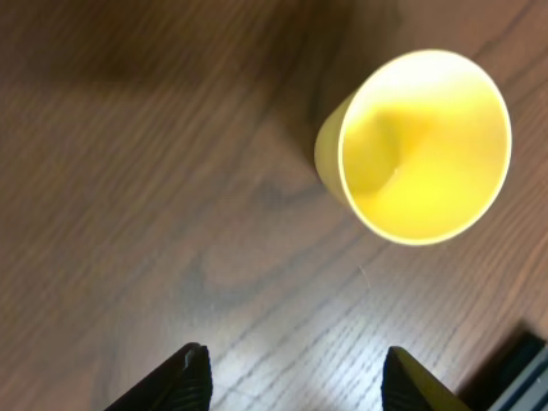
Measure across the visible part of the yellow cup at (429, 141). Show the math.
Physical span: about 9.1 cm
Edge pixels: (357, 214), (490, 80)
Span in pixels = sqrt((490 - 357)^2 + (214 - 80)^2) = 189 px
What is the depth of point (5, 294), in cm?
22.6
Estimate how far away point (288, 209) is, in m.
0.246
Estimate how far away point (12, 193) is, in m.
0.219
